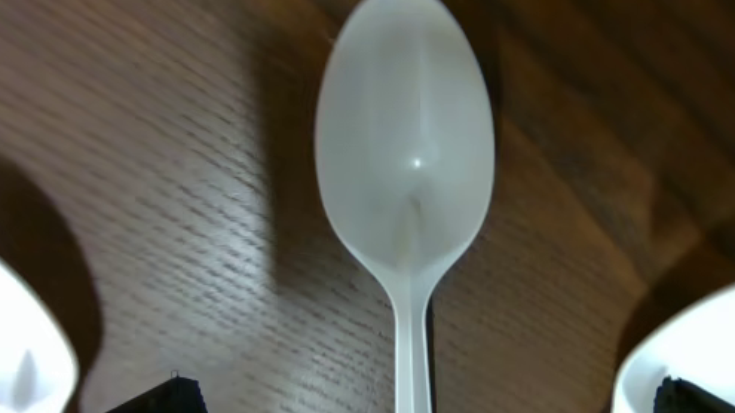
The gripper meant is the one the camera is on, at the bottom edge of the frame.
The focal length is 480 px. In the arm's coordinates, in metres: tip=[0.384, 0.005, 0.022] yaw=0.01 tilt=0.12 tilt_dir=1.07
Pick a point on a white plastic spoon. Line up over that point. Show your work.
White plastic spoon: pixel (406, 116)
Where the gripper would land: (413, 330)
Gap right in the image ≈ -0.002 m
Gap up in the image ≈ 0.053 m
Image right, in the arm's axes = (cos(yaw), sin(yaw)) = (cos(0.01), sin(0.01)) = (1.000, 0.010)
Image up, in the arm's axes = (-sin(yaw), cos(yaw)) = (-0.010, 1.000)
Move = gap right · image right + gap up · image up = -0.002 · (1.000, 0.010) + 0.053 · (-0.010, 1.000) = (-0.003, 0.053) m
New position = tip + move = (0.384, 0.005) + (-0.003, 0.053) = (0.381, 0.058) m
Length of the move = √((-0.003)² + 0.053²) = 0.053 m
Lined up already (within 0.02 m)? 0.053 ≥ 0.02, so no
